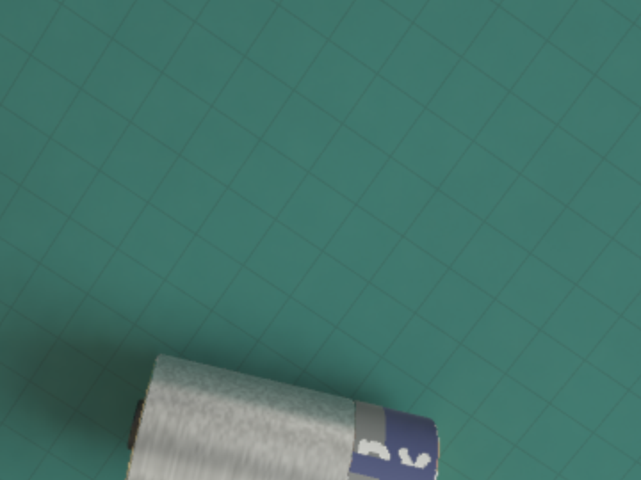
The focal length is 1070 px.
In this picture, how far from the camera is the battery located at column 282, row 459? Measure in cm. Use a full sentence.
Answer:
Looking through the camera, the battery located at column 282, row 459 is about 17 cm away.
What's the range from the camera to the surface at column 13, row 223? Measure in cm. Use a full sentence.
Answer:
Along the camera's viewing axis, the surface at column 13, row 223 is 19 cm out.
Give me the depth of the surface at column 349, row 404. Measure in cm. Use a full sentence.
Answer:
The camera is separated from the surface at column 349, row 404 by 18 cm.
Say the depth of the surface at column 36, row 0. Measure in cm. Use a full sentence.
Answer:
The image puts the surface at column 36, row 0 at a depth of 18 cm.
